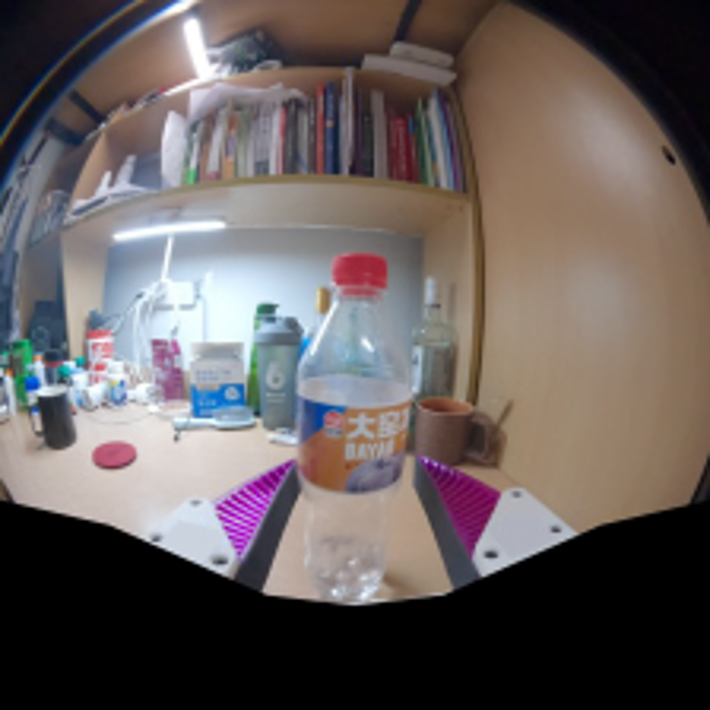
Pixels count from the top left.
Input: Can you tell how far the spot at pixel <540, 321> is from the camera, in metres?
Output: 0.323m
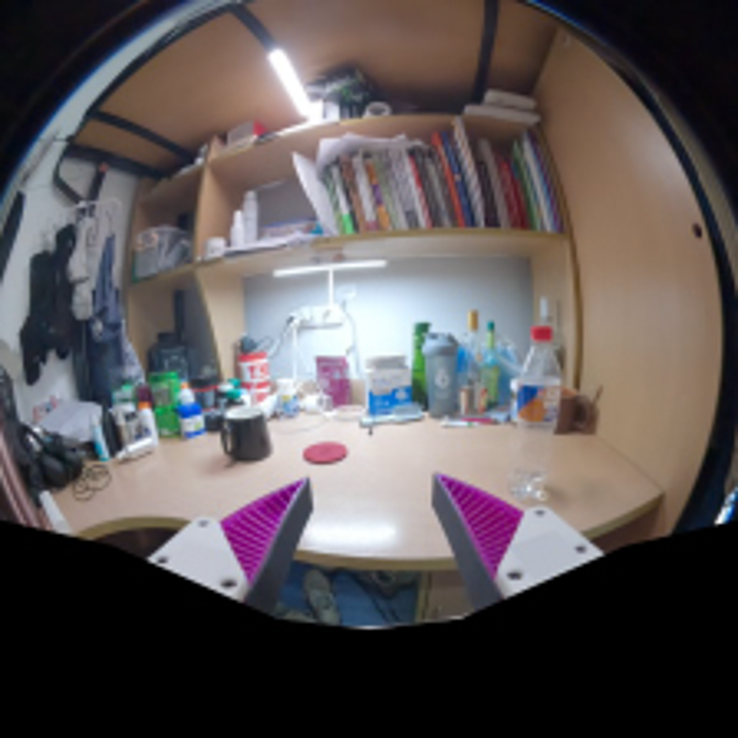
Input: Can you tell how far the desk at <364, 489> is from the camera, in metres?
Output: 0.445m
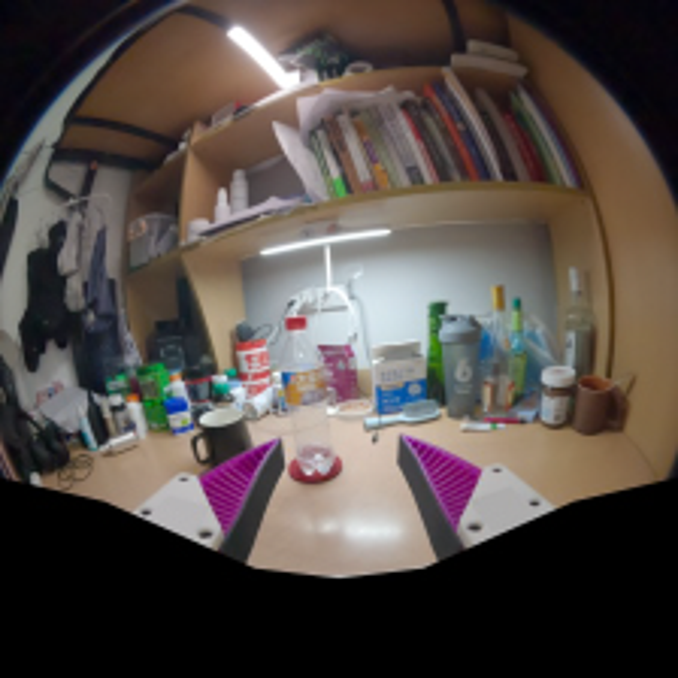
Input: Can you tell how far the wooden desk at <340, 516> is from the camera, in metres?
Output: 0.292m
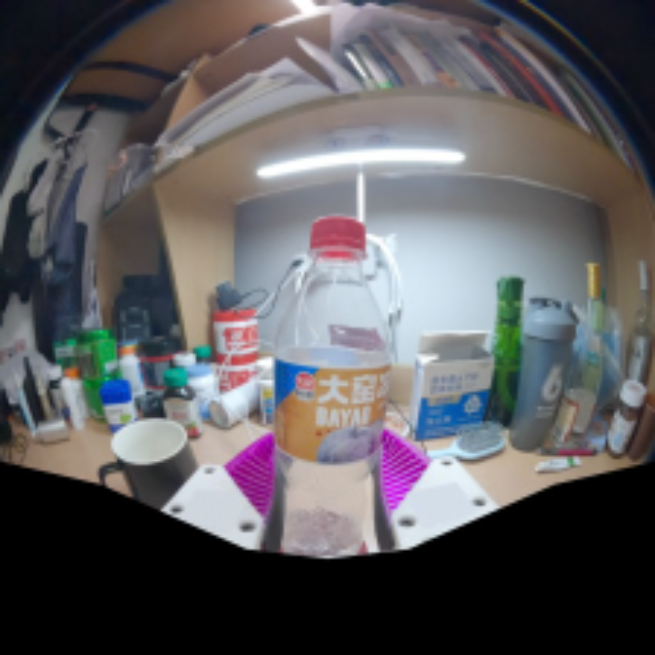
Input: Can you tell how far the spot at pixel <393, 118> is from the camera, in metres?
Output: 0.239m
